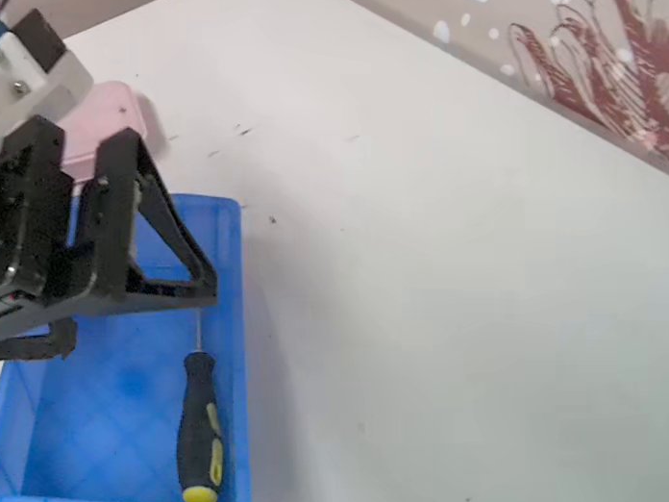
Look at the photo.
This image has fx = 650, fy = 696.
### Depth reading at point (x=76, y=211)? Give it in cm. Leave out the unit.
22.1

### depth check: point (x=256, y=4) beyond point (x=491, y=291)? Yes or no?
yes

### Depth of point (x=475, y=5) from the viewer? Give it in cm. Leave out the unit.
67.6

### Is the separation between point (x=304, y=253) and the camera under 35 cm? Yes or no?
no

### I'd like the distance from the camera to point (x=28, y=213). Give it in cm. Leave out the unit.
20.1

